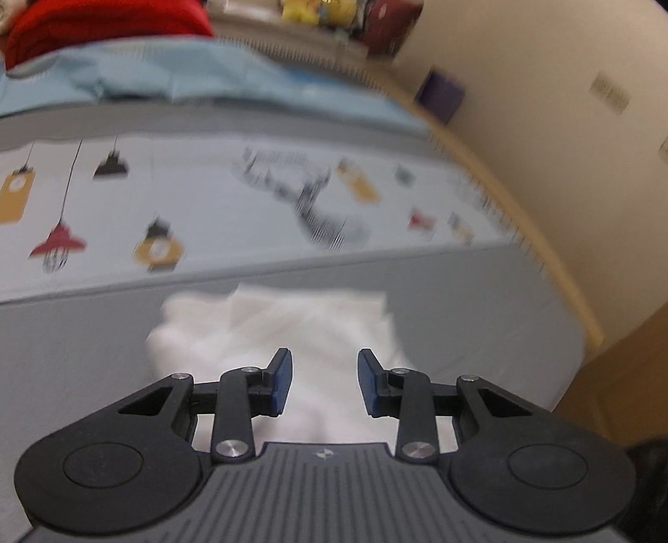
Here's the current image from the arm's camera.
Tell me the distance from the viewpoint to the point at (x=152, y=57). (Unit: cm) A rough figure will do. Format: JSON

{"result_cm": 50}

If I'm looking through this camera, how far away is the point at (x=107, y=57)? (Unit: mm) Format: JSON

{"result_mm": 435}

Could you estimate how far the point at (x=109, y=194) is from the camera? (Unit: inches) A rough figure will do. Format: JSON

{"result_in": 14}

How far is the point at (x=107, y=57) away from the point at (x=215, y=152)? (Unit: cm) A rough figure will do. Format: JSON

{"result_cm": 38}

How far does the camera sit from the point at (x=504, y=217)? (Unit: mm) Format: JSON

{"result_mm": 924}

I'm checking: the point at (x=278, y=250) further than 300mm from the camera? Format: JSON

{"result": true}

